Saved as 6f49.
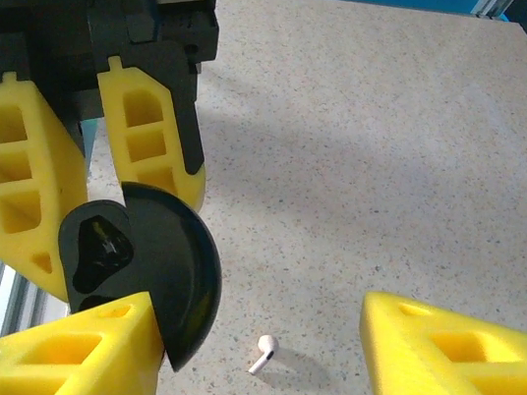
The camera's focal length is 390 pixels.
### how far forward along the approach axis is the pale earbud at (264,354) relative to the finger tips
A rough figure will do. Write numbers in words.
one hundred thirty-nine millimetres

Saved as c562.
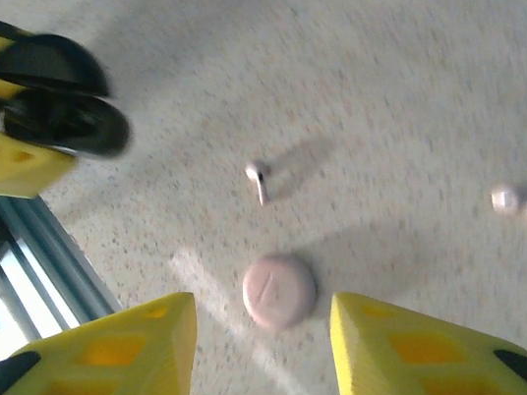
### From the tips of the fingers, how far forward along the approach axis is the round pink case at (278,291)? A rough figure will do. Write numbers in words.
one hundred nineteen millimetres

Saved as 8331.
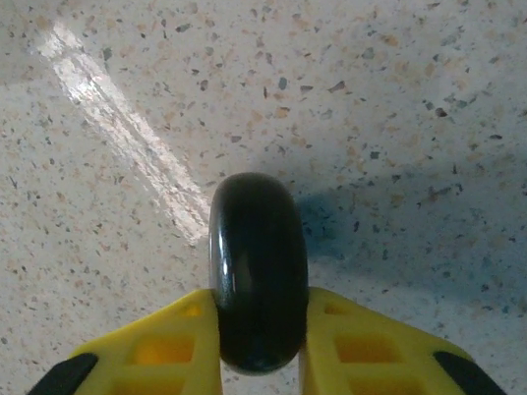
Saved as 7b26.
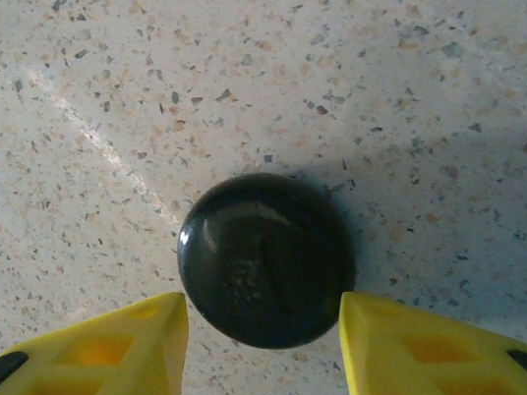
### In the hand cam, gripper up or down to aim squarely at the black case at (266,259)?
up

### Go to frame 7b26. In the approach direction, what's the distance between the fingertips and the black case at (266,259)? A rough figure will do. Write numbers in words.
six millimetres

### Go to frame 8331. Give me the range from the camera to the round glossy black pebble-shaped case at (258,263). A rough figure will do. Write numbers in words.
seventy-eight millimetres

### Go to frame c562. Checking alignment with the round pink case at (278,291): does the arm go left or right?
right

